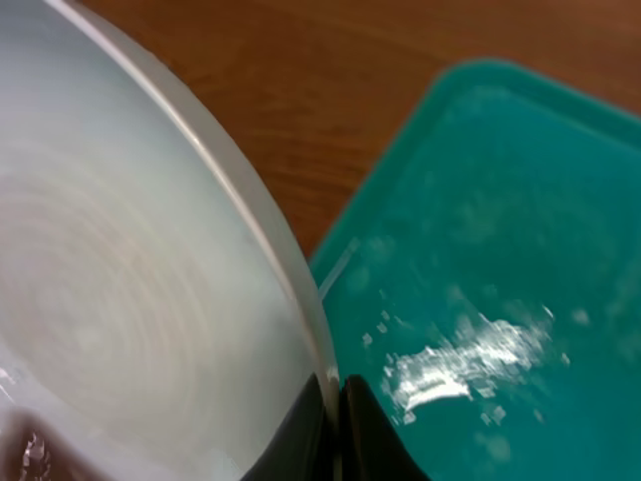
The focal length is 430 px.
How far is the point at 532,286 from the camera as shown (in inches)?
11.31

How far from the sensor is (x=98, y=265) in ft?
0.366

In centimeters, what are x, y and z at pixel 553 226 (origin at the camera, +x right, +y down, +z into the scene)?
(16.5, -1.0, 29.9)

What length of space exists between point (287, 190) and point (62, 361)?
0.222 metres

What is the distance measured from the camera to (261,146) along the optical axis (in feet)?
1.145

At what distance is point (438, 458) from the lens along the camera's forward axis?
0.259m

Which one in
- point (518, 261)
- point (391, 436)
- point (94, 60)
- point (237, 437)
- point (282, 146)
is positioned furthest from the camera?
point (282, 146)

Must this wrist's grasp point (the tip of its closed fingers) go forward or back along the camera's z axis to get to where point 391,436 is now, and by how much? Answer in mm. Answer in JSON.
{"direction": "back", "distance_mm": 29}

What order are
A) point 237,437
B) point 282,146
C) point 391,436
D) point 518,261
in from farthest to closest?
point 282,146 → point 518,261 → point 237,437 → point 391,436

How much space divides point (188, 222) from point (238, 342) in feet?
0.099

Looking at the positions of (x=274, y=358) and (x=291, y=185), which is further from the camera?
(x=291, y=185)

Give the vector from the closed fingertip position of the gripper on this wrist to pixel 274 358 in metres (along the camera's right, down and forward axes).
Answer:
(-0.014, -0.007, 0.005)

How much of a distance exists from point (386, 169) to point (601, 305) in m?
0.174

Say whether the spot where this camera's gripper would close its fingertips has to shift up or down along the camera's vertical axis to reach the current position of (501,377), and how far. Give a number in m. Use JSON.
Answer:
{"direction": "down", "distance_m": 0.052}

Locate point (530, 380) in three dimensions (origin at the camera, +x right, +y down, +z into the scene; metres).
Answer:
(0.133, 0.088, 0.268)

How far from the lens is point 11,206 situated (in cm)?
11.4

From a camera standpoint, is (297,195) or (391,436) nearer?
(391,436)

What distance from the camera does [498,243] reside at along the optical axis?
0.982ft

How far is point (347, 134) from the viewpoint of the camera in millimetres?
345

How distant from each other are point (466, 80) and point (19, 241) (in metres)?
0.329

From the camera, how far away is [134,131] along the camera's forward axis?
0.091 meters

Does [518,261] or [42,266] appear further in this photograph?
[518,261]

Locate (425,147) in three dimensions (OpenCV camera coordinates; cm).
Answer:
(8.1, -7.2, 33.1)

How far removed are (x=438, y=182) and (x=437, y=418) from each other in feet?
0.538

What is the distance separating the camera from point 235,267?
9.5cm

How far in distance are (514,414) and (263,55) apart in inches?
13.43

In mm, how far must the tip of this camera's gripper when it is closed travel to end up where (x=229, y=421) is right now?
35
